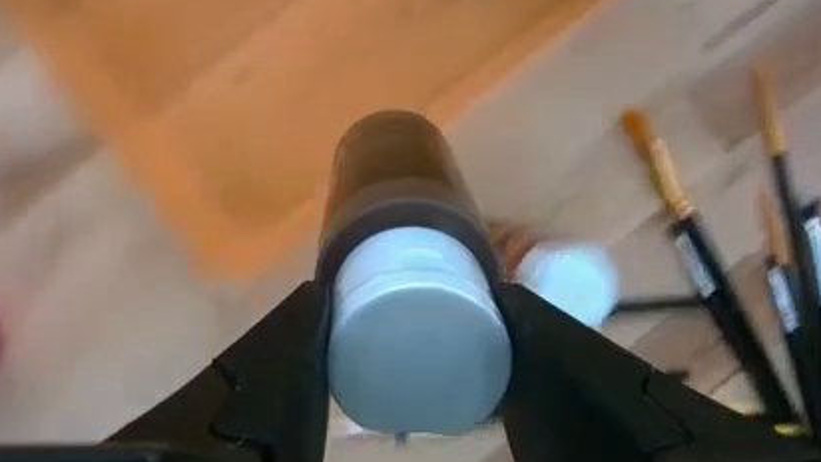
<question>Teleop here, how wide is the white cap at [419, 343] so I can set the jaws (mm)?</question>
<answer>Roughly 23 mm.</answer>
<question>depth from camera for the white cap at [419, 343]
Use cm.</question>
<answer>Looks like 8.5 cm.</answer>
